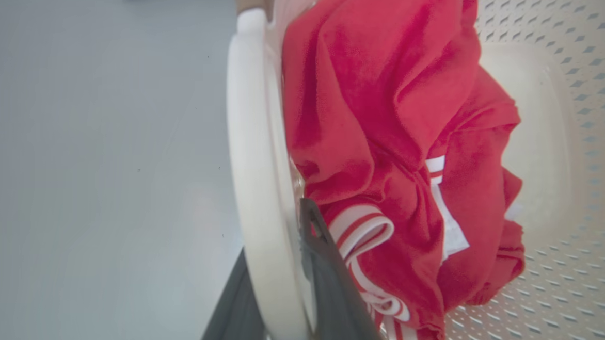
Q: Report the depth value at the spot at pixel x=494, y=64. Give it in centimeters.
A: 22.0 cm
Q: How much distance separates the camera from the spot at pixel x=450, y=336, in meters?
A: 0.147 m
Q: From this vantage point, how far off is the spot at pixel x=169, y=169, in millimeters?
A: 211 mm
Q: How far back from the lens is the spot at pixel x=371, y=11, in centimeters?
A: 10.7 cm
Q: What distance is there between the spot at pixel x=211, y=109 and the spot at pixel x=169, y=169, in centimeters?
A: 6.4 cm
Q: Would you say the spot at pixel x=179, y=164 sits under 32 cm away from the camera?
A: Yes
